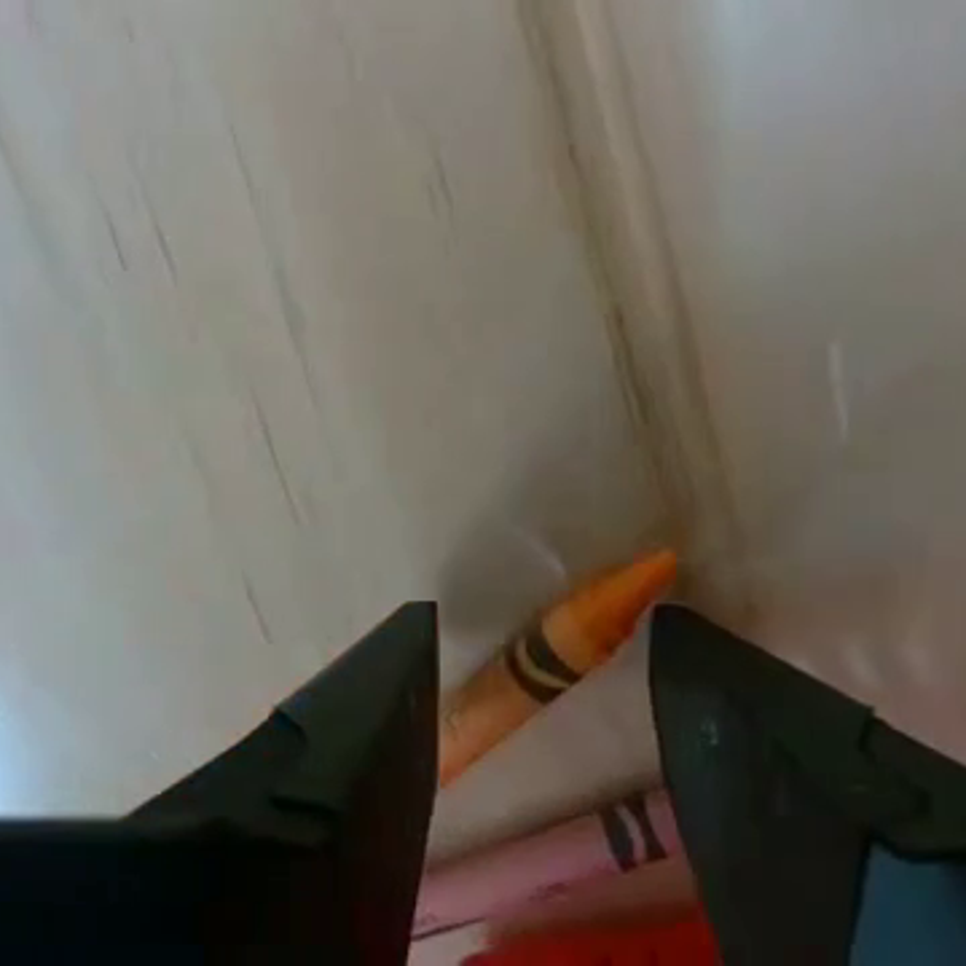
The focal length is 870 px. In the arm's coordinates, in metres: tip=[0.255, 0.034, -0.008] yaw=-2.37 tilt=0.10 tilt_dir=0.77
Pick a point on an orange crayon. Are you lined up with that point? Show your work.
Orange crayon: pixel (562, 650)
Where the gripper would land: (549, 642)
Error right in the image ≈ 0.001 m
Error up in the image ≈ 0.000 m
Image right, in the arm's axes = (cos(yaw), sin(yaw)) = (cos(-2.37), sin(-2.37)) = (-0.717, -0.697)
Image up, in the arm's axes = (-sin(yaw), cos(yaw)) = (0.697, -0.717)
Move = error right · image right + error up · image up = 0.001 · (-0.717, -0.697) + 0.000 · (0.697, -0.717) = (-0.001, -0.001) m
Target = tip + move = (0.255, 0.034) + (-0.001, -0.001) = (0.254, 0.033) m
Distance to move = √((-0.001)² + (-0.001)²) = 0.001 m
Lined up (within 0.02 m)? 0.001 < 0.02, so yes
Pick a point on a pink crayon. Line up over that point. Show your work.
Pink crayon: pixel (548, 865)
Where the gripper would land: (549, 642)
Error right in the image ≈ 0.001 m
Error up in the image ≈ -0.037 m
Image right, in the arm's axes = (cos(yaw), sin(yaw)) = (cos(-2.37), sin(-2.37)) = (-0.717, -0.697)
Image up, in the arm's axes = (-sin(yaw), cos(yaw)) = (0.697, -0.717)
Move = error right · image right + error up · image up = 0.001 · (-0.717, -0.697) + (-0.037) · (0.697, -0.717) = (-0.027, 0.026) m
Target = tip + move = (0.255, 0.034) + (-0.027, 0.026) = (0.228, 0.060) m
Distance to move = √((-0.027)² + 0.026²) = 0.037 m
Lined up before moving (within 0.02 m)? 0.037 ≥ 0.02, so no
